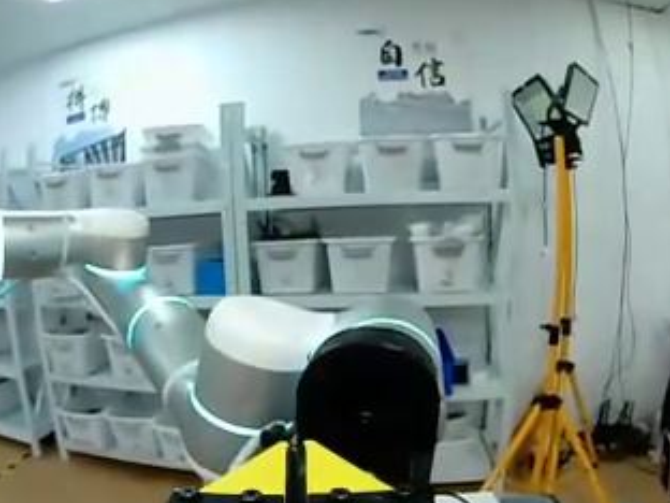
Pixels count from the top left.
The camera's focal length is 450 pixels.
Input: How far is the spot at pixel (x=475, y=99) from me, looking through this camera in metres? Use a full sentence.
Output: The spot at pixel (x=475, y=99) appears at a camera distance of 2.26 m.
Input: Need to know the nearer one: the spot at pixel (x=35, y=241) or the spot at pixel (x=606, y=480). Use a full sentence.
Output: Depth-wise, of the spot at pixel (x=35, y=241) and the spot at pixel (x=606, y=480), the nearer is the spot at pixel (x=35, y=241).
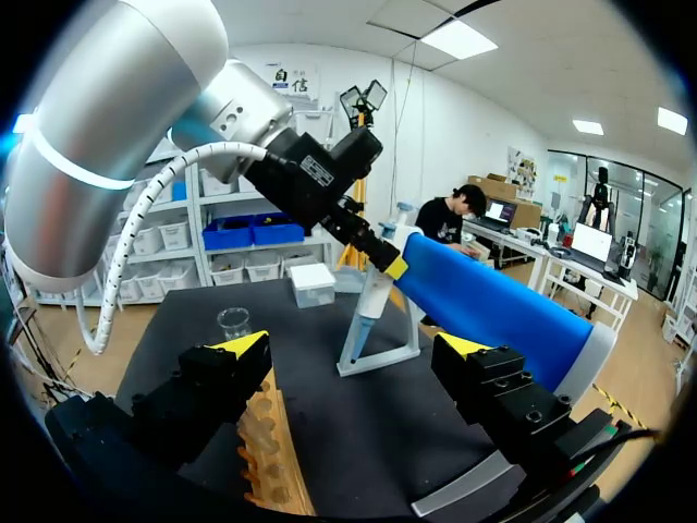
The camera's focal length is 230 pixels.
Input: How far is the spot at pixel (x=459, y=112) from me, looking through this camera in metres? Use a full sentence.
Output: The spot at pixel (x=459, y=112) appears at a camera distance of 2.54 m.
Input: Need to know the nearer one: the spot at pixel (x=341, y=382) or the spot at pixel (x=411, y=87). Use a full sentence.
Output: Depth-wise, of the spot at pixel (x=341, y=382) and the spot at pixel (x=411, y=87), the nearer is the spot at pixel (x=341, y=382).
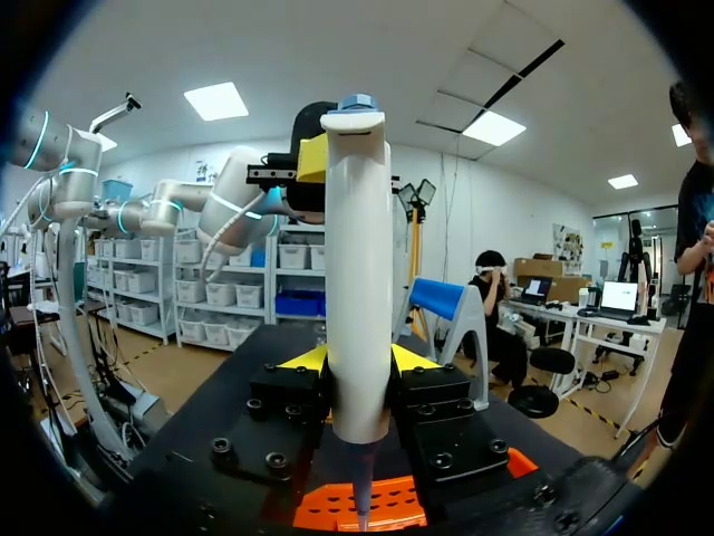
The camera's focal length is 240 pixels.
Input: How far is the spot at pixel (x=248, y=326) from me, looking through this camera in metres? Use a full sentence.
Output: The spot at pixel (x=248, y=326) appears at a camera distance of 2.17 m.
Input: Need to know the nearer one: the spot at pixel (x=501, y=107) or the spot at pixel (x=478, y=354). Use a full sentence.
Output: Depth-wise, of the spot at pixel (x=501, y=107) and the spot at pixel (x=478, y=354), the nearer is the spot at pixel (x=478, y=354).
